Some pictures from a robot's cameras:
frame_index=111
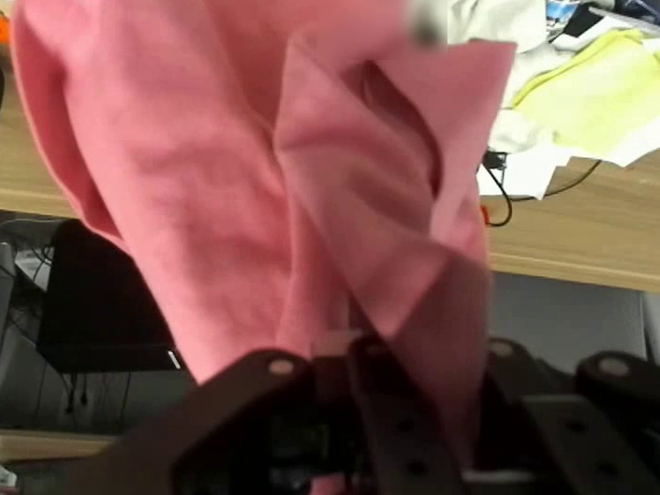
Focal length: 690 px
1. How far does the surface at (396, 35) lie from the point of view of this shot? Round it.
Along the camera's viewing axis, the surface at (396, 35) is 0.16 meters out.
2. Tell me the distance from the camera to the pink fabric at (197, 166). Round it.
The pink fabric at (197, 166) sits 0.16 meters from the camera.
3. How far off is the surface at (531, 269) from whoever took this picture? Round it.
The camera is separated from the surface at (531, 269) by 1.36 meters.
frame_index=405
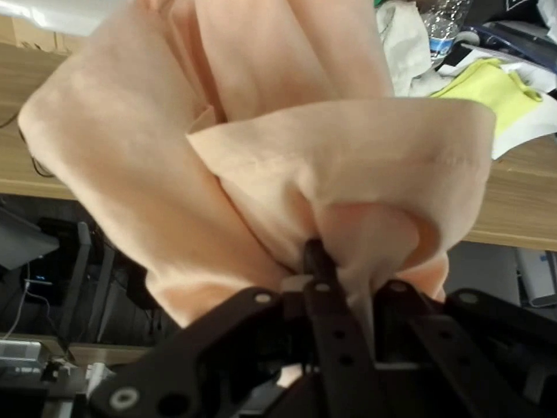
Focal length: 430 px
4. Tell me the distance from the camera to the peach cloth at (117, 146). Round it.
As far as I can tell, the peach cloth at (117, 146) is 0.16 meters from the camera.
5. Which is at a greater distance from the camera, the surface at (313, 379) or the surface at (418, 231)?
Seen from the camera, of the surface at (313, 379) and the surface at (418, 231) the further one is the surface at (418, 231).
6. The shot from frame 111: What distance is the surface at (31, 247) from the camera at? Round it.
The surface at (31, 247) lies at roughly 2.62 meters from the camera.
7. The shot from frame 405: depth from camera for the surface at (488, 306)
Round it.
The picture puts the surface at (488, 306) at a depth of 0.12 meters.
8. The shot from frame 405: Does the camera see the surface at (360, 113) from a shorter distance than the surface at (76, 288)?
yes
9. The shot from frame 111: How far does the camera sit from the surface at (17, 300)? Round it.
The camera depth at the surface at (17, 300) is 2.88 meters.
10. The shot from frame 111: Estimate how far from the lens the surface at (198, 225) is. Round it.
The surface at (198, 225) sits 0.16 meters from the camera.
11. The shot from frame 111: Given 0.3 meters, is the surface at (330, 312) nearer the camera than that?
yes
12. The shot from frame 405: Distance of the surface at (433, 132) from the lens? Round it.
The surface at (433, 132) appears at a camera distance of 0.14 meters.
